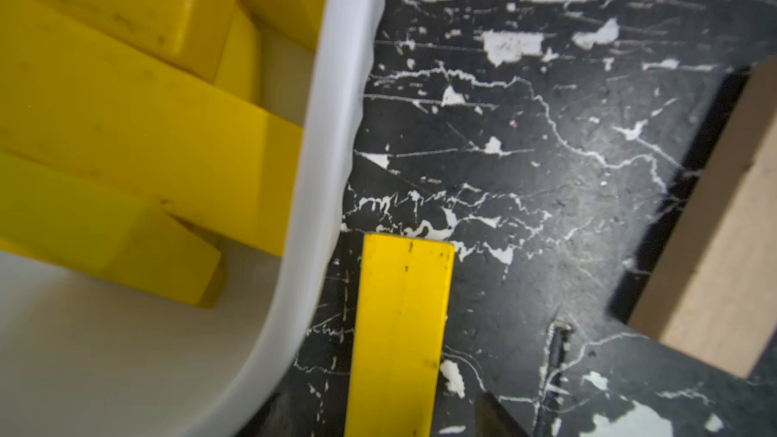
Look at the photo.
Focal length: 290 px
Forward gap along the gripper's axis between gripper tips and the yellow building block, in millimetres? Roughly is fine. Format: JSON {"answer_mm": 8}
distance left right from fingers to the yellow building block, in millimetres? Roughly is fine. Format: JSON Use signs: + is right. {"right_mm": 5}
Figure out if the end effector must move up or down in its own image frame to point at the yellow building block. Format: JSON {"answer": "up"}
